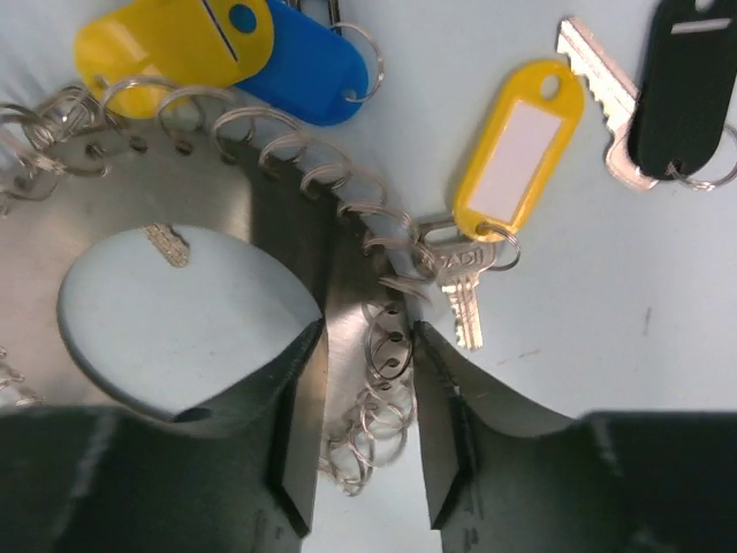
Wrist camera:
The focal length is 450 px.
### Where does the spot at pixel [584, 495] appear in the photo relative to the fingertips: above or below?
below

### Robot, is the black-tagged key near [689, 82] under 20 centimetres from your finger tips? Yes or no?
yes

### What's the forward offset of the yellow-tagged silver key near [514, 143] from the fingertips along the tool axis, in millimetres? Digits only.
28

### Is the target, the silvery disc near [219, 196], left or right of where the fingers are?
left

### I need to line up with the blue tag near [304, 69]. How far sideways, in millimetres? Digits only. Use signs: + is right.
-16

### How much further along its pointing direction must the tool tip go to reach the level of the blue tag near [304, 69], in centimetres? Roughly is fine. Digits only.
3

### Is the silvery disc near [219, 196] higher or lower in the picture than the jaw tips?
higher

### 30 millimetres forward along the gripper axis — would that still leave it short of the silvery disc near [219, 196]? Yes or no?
no

